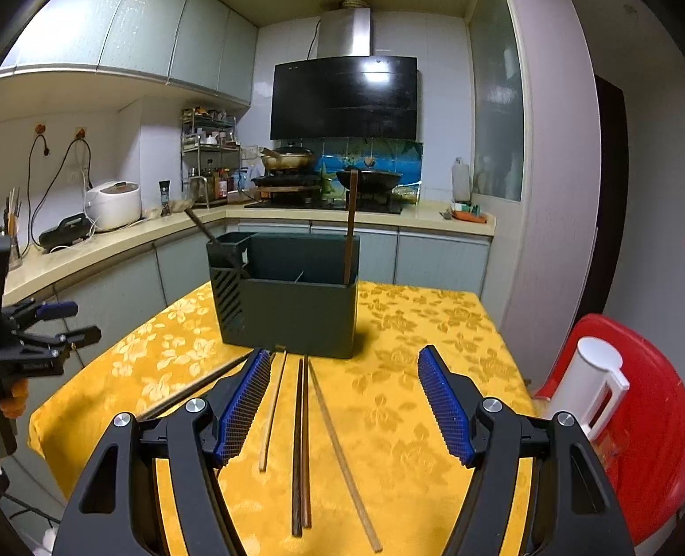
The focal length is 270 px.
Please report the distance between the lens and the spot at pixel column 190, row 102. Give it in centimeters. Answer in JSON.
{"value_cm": 113.8}

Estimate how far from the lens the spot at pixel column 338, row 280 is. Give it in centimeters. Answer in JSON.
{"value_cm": 38.0}

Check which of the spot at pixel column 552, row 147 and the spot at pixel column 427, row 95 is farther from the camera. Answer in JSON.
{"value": "spot at pixel column 427, row 95"}

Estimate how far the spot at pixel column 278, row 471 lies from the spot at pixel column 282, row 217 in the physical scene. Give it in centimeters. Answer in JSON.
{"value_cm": 105.1}

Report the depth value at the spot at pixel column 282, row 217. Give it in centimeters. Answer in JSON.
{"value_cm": 113.7}

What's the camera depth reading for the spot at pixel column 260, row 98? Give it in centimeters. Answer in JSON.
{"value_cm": 147.5}

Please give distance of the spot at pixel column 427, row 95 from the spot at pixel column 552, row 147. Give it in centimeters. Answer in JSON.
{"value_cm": 98.1}

